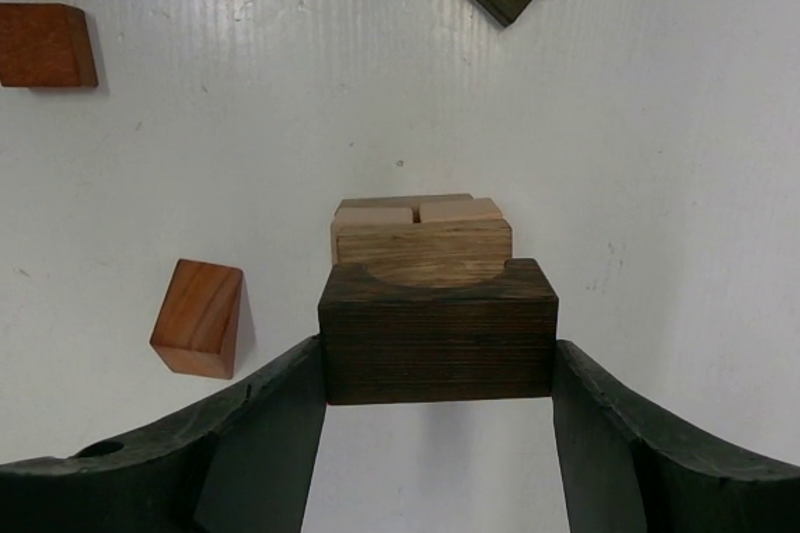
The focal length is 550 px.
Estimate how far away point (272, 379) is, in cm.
10.9
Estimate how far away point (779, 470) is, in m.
0.066
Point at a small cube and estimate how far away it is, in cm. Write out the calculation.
Pixel: (45, 39)
Endpoints: (49, 4), (49, 87)
Span in the image = 87 - 4 = 83 px
Real span ≈ 3.0 cm
Distance from the camera = focal length * real span / span in the image = 550 * 3.0 / 83 = 19.9 cm
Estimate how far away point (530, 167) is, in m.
0.256
